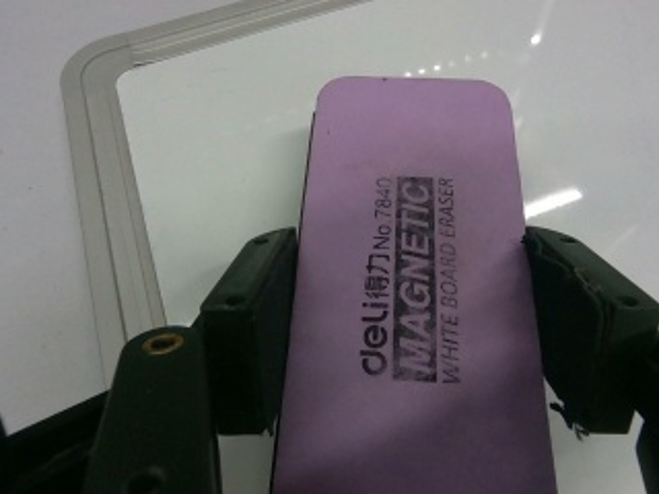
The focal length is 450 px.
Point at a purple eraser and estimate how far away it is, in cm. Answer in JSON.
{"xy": [412, 406], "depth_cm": 7.6}
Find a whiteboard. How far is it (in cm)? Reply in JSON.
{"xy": [631, 77], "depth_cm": 15.4}
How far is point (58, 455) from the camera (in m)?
0.061
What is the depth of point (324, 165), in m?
0.095
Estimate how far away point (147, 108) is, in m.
0.152
